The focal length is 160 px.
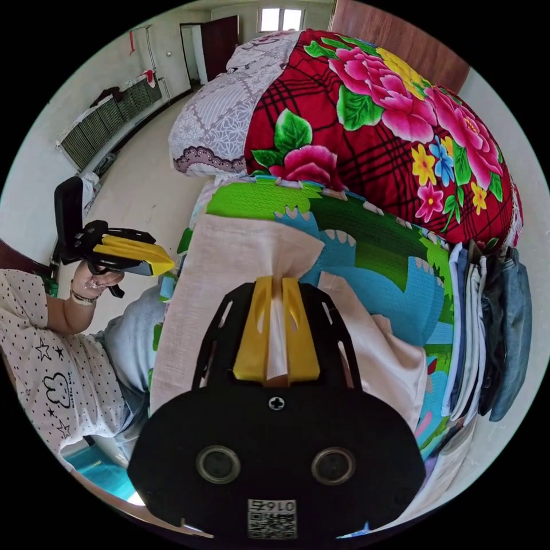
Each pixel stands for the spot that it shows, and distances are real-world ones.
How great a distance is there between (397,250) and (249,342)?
14.49 inches

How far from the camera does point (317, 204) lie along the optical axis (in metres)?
0.298

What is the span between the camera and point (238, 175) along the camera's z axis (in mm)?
313

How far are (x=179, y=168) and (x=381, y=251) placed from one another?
49.2 centimetres

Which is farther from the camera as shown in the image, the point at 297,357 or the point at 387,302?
the point at 387,302

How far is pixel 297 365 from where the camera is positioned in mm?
63

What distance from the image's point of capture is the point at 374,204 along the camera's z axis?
0.294 metres

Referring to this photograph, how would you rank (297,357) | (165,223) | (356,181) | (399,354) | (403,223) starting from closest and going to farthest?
(297,357) → (399,354) → (356,181) → (403,223) → (165,223)

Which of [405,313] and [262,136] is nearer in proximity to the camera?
[262,136]

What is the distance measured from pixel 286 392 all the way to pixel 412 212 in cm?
41.1

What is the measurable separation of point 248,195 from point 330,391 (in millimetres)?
341

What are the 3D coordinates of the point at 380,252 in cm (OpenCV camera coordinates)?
(21.2, -5.7, 28.9)

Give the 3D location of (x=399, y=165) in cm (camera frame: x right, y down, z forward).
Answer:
(23.4, -22.1, 20.7)

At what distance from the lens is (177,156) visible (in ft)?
0.833

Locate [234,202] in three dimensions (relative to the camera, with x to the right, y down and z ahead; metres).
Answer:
(-0.086, -0.158, 0.299)

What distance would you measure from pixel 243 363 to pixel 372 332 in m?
0.215

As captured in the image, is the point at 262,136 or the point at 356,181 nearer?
the point at 262,136

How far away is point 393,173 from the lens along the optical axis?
0.716 ft

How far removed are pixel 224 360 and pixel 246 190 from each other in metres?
0.332

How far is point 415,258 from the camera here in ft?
0.971

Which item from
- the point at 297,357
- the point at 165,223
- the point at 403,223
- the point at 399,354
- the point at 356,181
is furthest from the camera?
the point at 165,223

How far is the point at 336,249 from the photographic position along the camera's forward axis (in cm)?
28.3

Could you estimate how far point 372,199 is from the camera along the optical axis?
282mm
